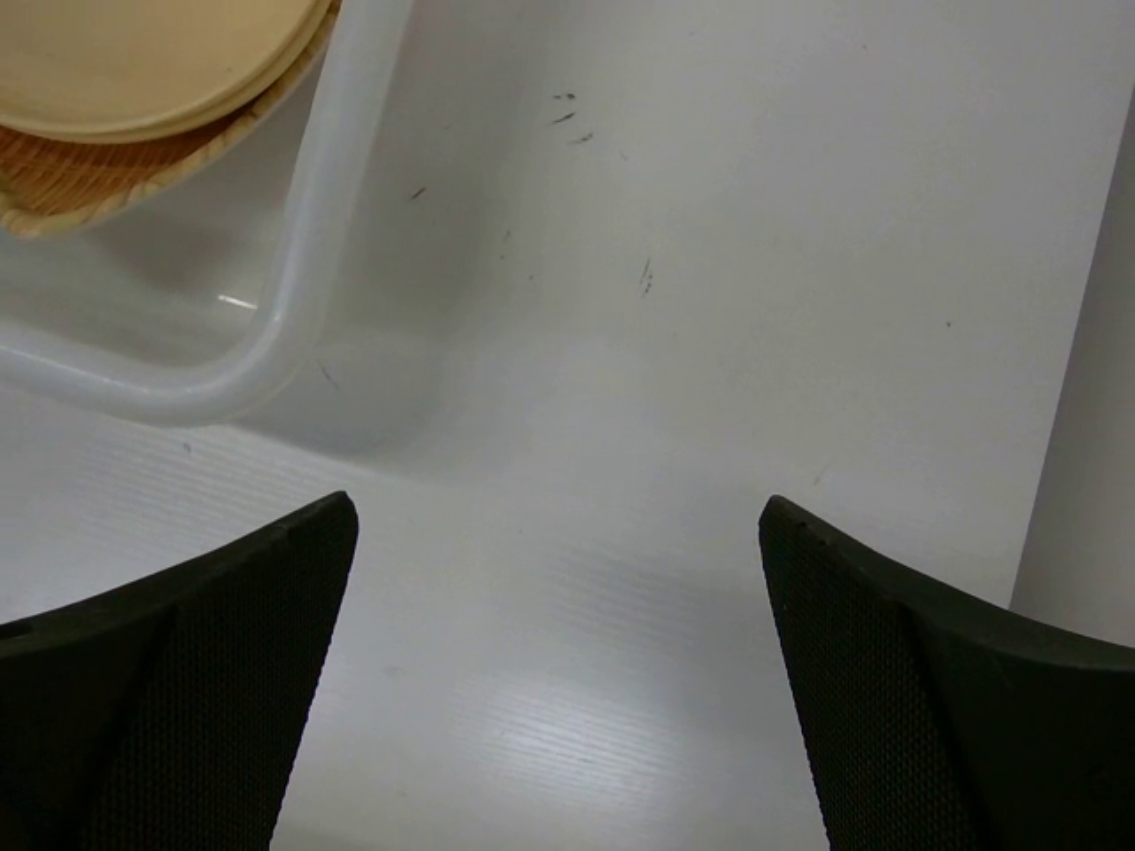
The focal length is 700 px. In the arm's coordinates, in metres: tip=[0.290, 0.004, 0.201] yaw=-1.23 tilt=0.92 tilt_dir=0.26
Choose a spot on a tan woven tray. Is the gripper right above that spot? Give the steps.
Tan woven tray: pixel (61, 187)
Where the gripper would land: (531, 477)
Error right in the picture ≈ -0.184 m
Error up in the picture ≈ 0.114 m
Picture right, in the arm's axes = (cos(yaw), sin(yaw)) = (cos(-1.23), sin(-1.23)) = (0.334, -0.942)
Picture up, in the arm's axes = (-sin(yaw), cos(yaw)) = (0.942, 0.334)
Move = error right × picture right + error up × picture up = -0.184 × (0.334, -0.942) + 0.114 × (0.942, 0.334) = (0.046, 0.211) m
Target = tip + move = (0.290, 0.004) + (0.046, 0.211) = (0.336, 0.215) m
Length of the move = √(0.046² + 0.211²) = 0.216 m
Lined up (within 0.02 m)? 0.216 ≥ 0.02, so no
